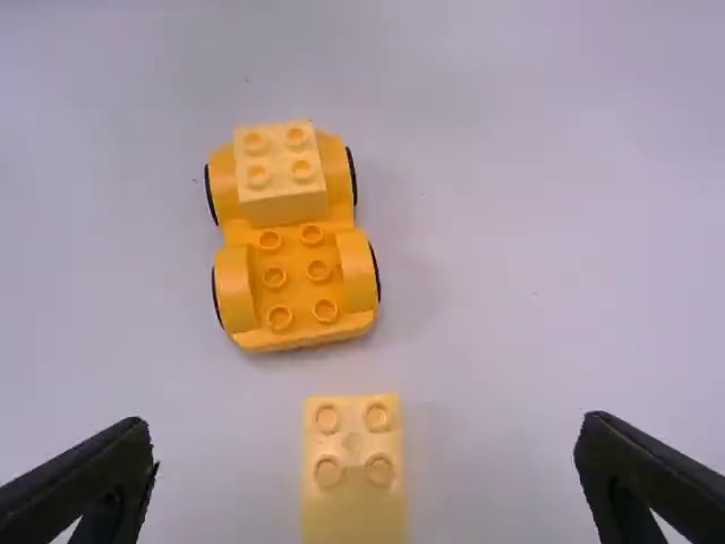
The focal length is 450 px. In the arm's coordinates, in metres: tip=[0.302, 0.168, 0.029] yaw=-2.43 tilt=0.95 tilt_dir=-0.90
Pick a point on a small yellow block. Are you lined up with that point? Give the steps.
Small yellow block: pixel (354, 492)
Spot straight below the gripper: (358, 464)
Gap right in the picture: about -0.002 m
Gap up in the picture: about -0.008 m
Picture right, in the arm's axes = (cos(yaw), sin(yaw)) = (cos(-2.43), sin(-2.43)) = (-0.757, -0.653)
Picture up, in the arm's axes = (-sin(yaw), cos(yaw)) = (0.653, -0.757)
Move = gap right * picture right + gap up * picture up = -0.002 * (-0.757, -0.653) + (-0.008) * (0.653, -0.757) = (-0.004, 0.007) m
Goal = tip + move = (0.302, 0.168) + (-0.004, 0.007) = (0.298, 0.175) m
Length of the move = sqrt((-0.004)^2 + 0.007^2) = 0.008 m
Lined up (within 0.02 m)? 0.008 < 0.02, so yes
